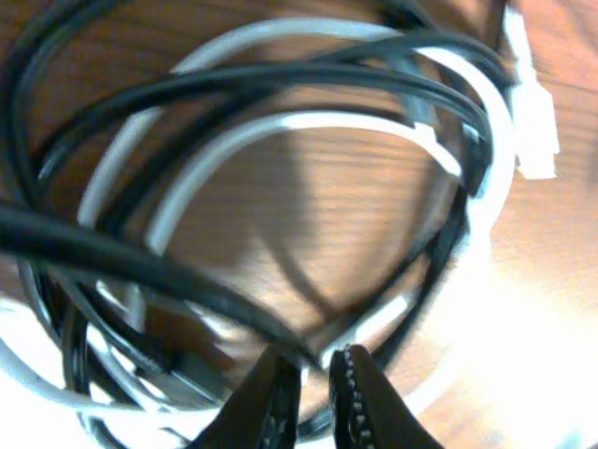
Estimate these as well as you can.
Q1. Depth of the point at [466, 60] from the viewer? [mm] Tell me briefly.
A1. The distance between the lens and the point at [466, 60] is 109 mm.

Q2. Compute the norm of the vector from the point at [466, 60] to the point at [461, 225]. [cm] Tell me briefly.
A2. The straight-line distance between the point at [466, 60] and the point at [461, 225] is 5.9 cm.

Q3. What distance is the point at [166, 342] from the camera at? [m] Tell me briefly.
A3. The point at [166, 342] sits 0.106 m from the camera.

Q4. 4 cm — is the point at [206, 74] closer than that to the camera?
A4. no

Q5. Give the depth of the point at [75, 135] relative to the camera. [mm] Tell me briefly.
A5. The point at [75, 135] has a depth from the camera of 76 mm.

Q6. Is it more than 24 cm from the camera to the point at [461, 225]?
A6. no

